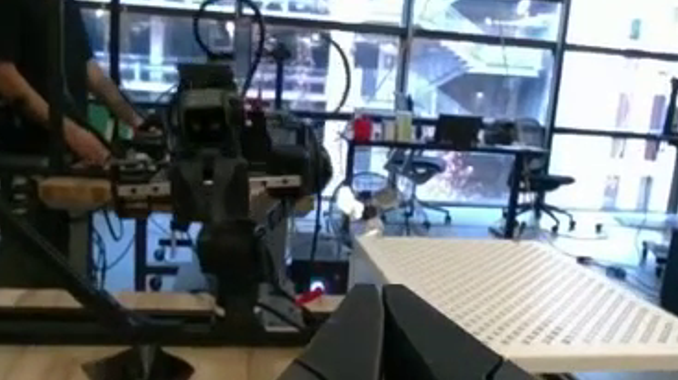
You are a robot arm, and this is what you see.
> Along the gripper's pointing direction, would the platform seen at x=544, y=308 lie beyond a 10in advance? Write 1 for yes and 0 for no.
1
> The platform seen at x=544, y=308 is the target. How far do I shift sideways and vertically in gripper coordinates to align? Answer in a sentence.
The alignment correction needed for the platform seen at x=544, y=308 in gripper coordinates is 6.4in right and 7.8in down.
